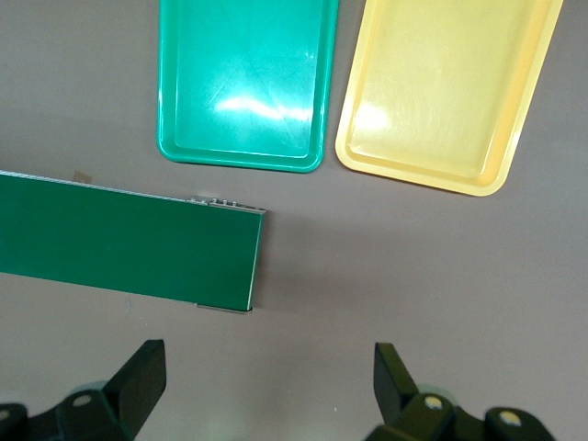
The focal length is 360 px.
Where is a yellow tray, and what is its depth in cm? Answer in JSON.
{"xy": [450, 87], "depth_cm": 53.3}
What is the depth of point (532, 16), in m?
0.51
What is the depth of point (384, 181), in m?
0.56
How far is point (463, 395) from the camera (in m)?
0.63
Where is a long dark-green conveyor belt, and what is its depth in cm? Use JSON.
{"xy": [130, 243], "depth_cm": 51.7}
